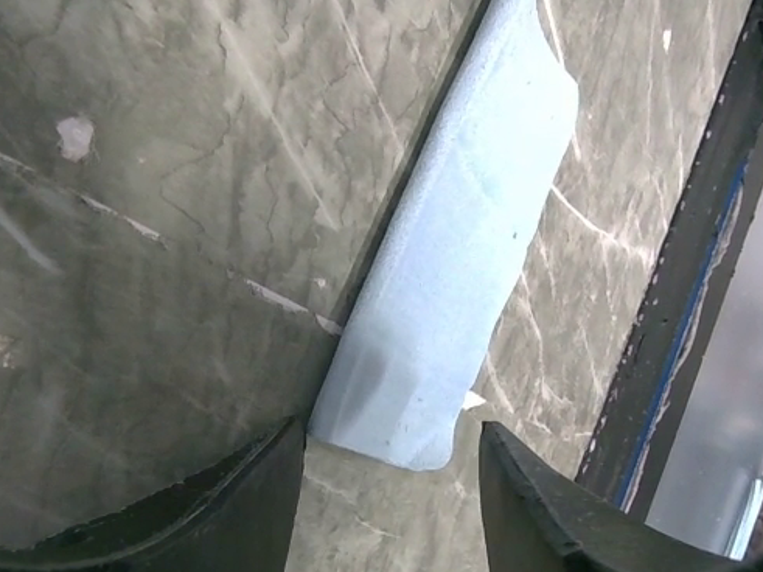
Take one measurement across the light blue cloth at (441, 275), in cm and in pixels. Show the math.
Real size: about 13.9 cm
Edges: (373, 456), (538, 20)
Size in pixels = sqrt((538 - 373)^2 + (456 - 20)^2) = 466 px
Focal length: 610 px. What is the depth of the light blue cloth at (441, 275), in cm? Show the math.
Depth = focal length * real size / size in pixels = 610 * 13.9 / 466 = 18.2 cm
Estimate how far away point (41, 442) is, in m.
0.11
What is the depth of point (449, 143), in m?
0.16
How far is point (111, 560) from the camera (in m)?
0.06
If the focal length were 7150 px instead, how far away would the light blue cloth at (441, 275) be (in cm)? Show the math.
Depth = focal length * real size / size in pixels = 7150 * 13.9 / 466 = 213.3 cm
